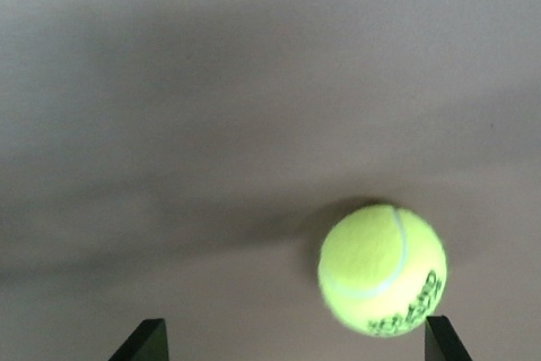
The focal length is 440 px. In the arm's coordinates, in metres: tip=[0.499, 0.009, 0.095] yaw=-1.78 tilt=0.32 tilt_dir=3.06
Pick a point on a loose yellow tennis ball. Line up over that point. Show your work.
Loose yellow tennis ball: pixel (382, 269)
Where the gripper would land: (297, 196)
Error right in the picture ~ 0.041 m
Error up in the picture ~ -0.013 m
Picture right, in the arm's axes = (cos(yaw), sin(yaw)) = (cos(-1.78), sin(-1.78)) = (-0.208, -0.978)
Picture up, in the arm's axes = (-sin(yaw), cos(yaw)) = (0.978, -0.208)
Move = error right * picture right + error up * picture up = 0.041 * (-0.208, -0.978) + (-0.013) * (0.978, -0.208) = (-0.021, -0.037) m
New position = tip + move = (0.499, 0.009) + (-0.021, -0.037) = (0.478, -0.028) m
Length of the move = sqrt((-0.021)**2 + (-0.037)**2) = 0.043 m
Lined up already (within 0.02 m)? 0.043 >= 0.02, so no
